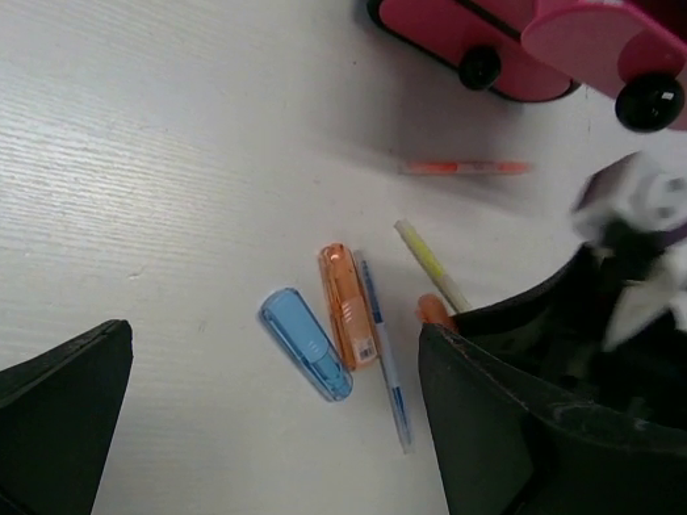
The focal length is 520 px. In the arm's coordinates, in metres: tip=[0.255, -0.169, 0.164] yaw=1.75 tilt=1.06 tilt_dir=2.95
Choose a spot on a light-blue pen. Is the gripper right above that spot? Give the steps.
Light-blue pen: at (389, 369)
Where the gripper would land: (128, 320)
Offset right in the picture ≈ 0.181 m
Offset up in the picture ≈ -0.037 m
Picture right, in the arm's axes = (cos(yaw), sin(yaw)) = (cos(1.75), sin(1.75)) = (-0.178, 0.984)
Picture up, in the arm's axes = (-sin(yaw), cos(yaw)) = (-0.984, -0.178)
Move = offset right × picture right + offset up × picture up = 0.181 × (-0.178, 0.984) + (-0.037) × (-0.984, -0.178) = (0.004, 0.185) m
New position = tip + move = (0.255, -0.169) + (0.004, 0.185) = (0.259, 0.016) m
Length of the move = √(0.004² + 0.185²) = 0.185 m
Lined up (within 0.02 m)? 0.185 ≥ 0.02, so no
